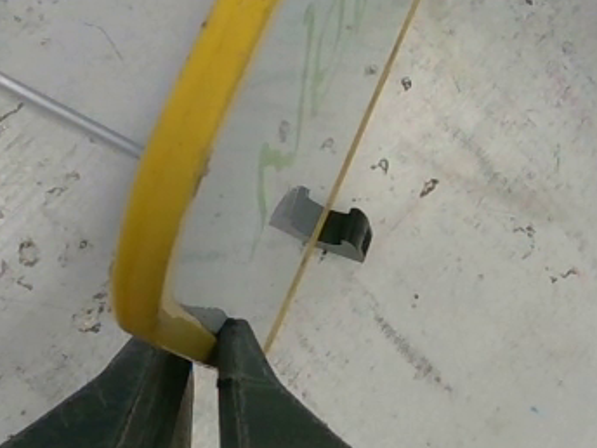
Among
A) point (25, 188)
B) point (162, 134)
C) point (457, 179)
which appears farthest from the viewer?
point (457, 179)

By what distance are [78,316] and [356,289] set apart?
111 mm

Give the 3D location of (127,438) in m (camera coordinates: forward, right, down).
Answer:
(0.085, -0.020, 0.025)

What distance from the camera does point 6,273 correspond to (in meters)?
0.255

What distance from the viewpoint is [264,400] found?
0.327ft

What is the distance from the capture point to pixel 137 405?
95 millimetres

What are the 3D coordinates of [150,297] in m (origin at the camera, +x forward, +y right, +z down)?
(0.081, -0.016, 0.008)

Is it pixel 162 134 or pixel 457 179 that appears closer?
pixel 162 134

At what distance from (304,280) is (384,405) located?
0.062m

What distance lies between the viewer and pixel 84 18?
27.1 centimetres

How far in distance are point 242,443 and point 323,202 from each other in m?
0.218

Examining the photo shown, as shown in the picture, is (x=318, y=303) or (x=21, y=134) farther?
(x=318, y=303)

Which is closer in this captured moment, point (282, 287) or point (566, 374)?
point (282, 287)

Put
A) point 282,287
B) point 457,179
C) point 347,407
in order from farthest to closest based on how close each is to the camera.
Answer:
point 457,179 → point 347,407 → point 282,287

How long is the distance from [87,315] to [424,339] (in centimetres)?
13.9

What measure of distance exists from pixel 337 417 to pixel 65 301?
4.61 inches

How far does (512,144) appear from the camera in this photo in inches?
13.44

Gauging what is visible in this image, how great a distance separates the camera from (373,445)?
306 millimetres

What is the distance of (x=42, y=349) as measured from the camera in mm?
258

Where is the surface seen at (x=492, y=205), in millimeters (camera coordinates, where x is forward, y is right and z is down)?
(335, 83, -8)

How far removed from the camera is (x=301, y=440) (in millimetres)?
87

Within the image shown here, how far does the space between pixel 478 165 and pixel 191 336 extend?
24.1 centimetres

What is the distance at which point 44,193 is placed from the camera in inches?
10.29
